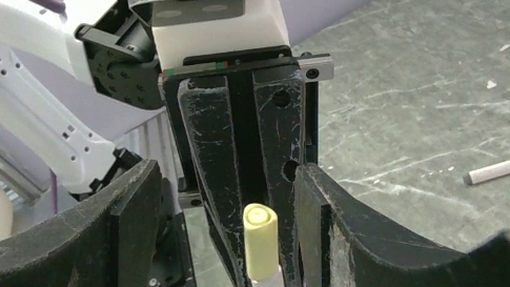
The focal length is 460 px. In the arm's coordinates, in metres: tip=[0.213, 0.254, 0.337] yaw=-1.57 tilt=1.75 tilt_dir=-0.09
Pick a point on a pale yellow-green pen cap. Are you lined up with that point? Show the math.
Pale yellow-green pen cap: pixel (262, 220)
Spot straight below the gripper: (261, 215)
Offset right in the picture ≈ 0.000 m
Offset up in the picture ≈ -0.002 m
Picture right, in the arm's axes = (cos(yaw), sin(yaw)) = (cos(-1.57), sin(-1.57)) = (0.001, -1.000)
Picture up, in the arm's axes = (-sin(yaw), cos(yaw)) = (1.000, 0.001)
Move = offset right * picture right + offset up * picture up = 0.000 * (0.001, -1.000) + (-0.002) * (1.000, 0.001) = (-0.002, 0.000) m
Target = tip + move = (0.213, 0.254) + (-0.002, 0.000) = (0.211, 0.254) m
Length of the move = sqrt((-0.002)^2 + 0.000^2) = 0.002 m
Lined up (within 0.02 m)? 0.002 < 0.02, so yes
